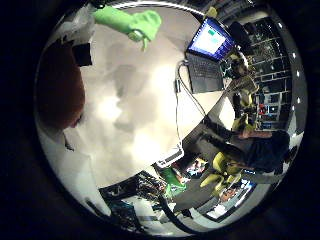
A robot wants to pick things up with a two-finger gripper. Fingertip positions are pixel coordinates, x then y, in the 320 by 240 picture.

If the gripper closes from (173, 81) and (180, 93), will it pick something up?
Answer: No

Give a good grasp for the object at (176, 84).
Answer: [[171, 88], [182, 87]]

